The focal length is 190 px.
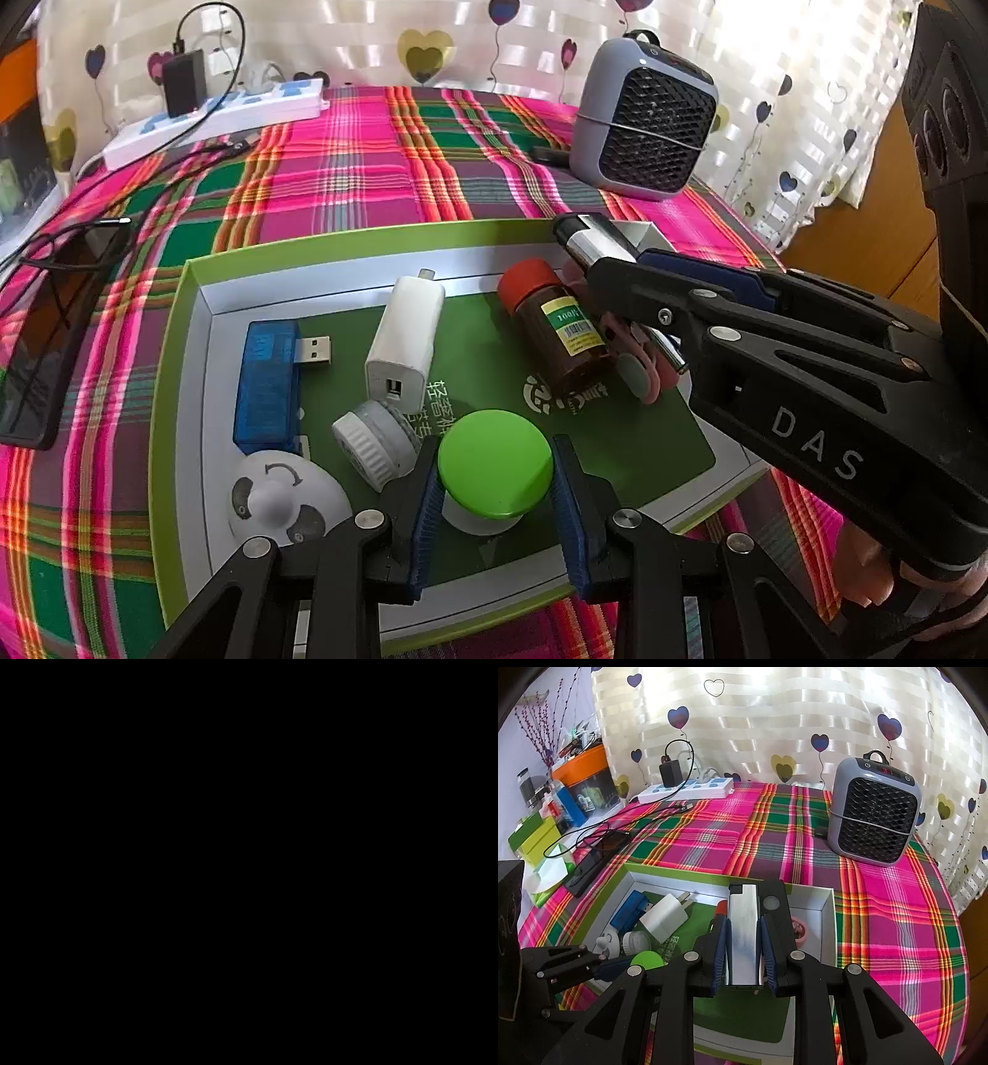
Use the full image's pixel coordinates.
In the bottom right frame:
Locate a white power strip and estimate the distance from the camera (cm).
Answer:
(688, 790), 38.9 cm

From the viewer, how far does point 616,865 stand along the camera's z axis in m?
0.26

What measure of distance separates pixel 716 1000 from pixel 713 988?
81 mm

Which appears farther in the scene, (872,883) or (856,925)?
(872,883)

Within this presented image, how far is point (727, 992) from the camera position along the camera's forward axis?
5.13 inches

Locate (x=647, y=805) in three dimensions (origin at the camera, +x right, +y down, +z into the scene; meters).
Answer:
(-0.242, -0.170, 0.419)

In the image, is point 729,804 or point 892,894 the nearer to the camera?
point 892,894

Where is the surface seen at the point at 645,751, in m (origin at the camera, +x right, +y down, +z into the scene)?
(-0.290, -0.365, 0.433)

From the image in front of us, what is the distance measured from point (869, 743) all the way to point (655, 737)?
0.56m

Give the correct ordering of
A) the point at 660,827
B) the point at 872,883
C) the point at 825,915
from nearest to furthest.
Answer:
the point at 825,915
the point at 872,883
the point at 660,827

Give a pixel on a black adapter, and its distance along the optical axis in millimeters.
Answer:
(671,771), 383 millimeters

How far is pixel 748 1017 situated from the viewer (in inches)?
4.50

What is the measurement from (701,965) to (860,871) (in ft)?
0.72

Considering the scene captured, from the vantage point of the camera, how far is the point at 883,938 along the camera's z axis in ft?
0.47

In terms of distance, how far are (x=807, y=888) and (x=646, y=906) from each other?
167 mm

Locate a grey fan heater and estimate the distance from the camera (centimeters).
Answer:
(874,814), 16.6 centimeters

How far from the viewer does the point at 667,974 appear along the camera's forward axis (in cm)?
6.4

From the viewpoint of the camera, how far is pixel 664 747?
418mm

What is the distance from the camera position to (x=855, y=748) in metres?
0.30

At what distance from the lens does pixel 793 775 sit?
402mm
